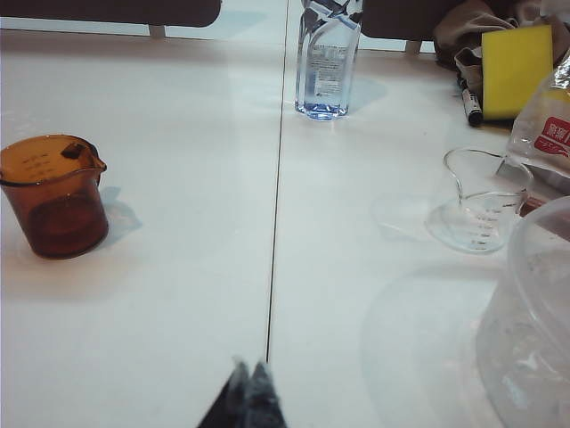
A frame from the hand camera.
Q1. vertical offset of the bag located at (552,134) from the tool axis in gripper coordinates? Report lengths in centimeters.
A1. 4.0 centimeters down

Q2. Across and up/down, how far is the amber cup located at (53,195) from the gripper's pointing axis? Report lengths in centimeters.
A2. 13.4 centimeters left / 3.6 centimeters down

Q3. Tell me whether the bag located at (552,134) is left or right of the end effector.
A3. Right

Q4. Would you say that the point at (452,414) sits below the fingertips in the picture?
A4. Yes

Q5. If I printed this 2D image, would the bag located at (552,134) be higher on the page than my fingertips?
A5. Yes

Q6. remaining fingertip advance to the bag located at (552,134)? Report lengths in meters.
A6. 0.267 meters

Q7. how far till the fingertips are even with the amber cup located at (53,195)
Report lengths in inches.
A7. 5.7 inches

